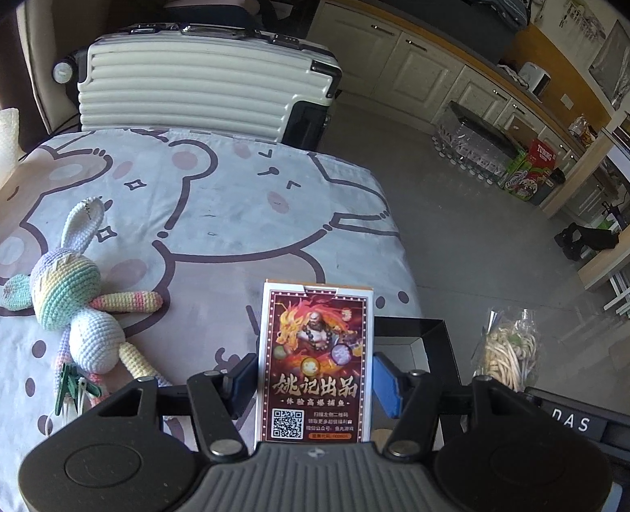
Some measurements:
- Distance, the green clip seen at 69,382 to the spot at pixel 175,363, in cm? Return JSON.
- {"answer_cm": 10.8}
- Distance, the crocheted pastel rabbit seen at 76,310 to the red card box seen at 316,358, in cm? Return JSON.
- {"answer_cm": 23.8}
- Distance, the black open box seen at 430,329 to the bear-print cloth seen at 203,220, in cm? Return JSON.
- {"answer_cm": 30.7}
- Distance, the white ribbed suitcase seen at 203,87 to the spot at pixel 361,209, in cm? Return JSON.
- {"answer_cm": 33.8}
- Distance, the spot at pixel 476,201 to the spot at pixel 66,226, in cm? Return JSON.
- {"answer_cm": 125.7}
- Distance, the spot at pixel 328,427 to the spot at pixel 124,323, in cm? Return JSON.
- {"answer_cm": 24.2}
